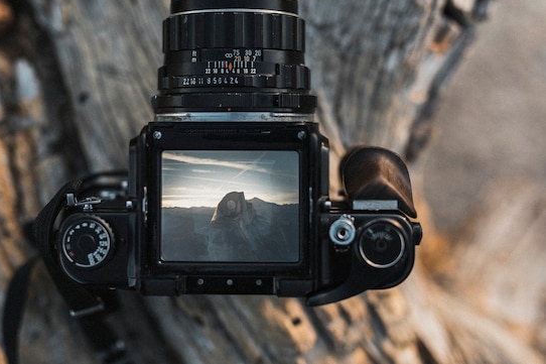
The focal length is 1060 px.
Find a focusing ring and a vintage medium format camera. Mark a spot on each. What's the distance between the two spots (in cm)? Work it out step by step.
Focusing ring: at (234, 31), depth ≈ 55.2 cm
Vintage medium format camera: at (235, 174), depth ≈ 55.1 cm
Gap across the image ≈ 7.4 cm
Depth gap = 55.2 − 55.1 = 0.1 cm
Total distance = √(gap across the image² + depth gap²) = √(7.4² + 0.1²) = 7.4 cm
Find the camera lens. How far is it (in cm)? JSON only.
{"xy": [234, 53], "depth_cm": 55.4}
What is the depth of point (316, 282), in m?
0.56
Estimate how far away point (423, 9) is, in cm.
66.9
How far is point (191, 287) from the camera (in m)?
0.56
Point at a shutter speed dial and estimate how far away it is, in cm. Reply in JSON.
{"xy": [87, 241], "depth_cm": 54.7}
